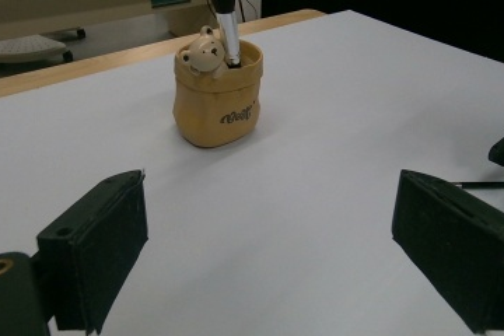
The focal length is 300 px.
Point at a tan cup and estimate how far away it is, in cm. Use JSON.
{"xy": [219, 98], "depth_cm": 25.6}
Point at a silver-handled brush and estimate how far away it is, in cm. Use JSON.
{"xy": [226, 27], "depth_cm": 22.0}
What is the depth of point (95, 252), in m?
0.07
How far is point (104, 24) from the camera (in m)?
2.13
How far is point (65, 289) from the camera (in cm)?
6.4
